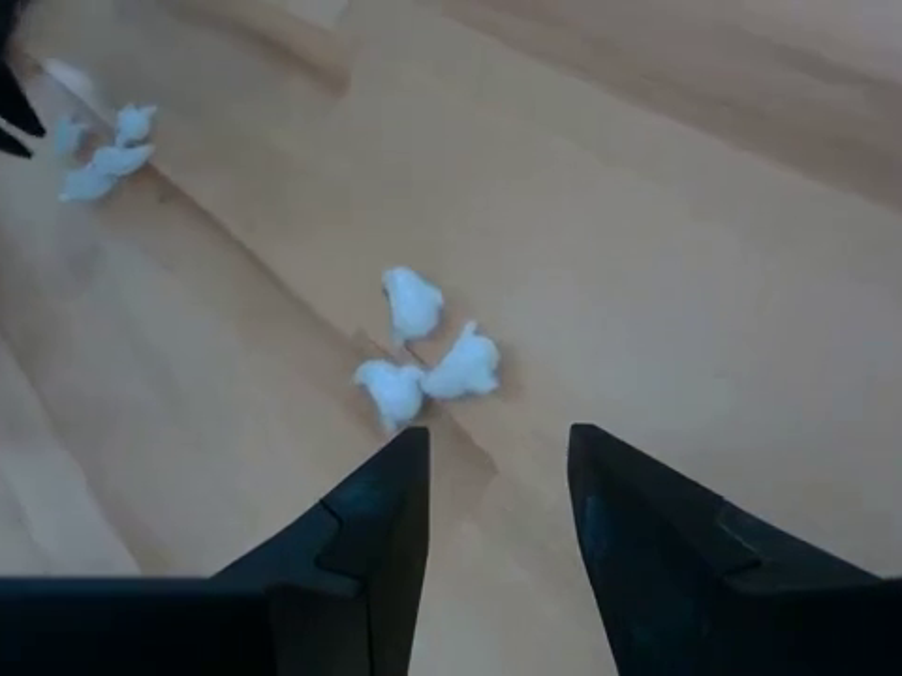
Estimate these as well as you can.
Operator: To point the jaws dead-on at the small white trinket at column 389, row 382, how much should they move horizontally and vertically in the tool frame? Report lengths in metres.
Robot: Move 0.029 m left and 0.024 m down.
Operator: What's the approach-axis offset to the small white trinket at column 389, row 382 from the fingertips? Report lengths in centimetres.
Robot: 8.1 cm.
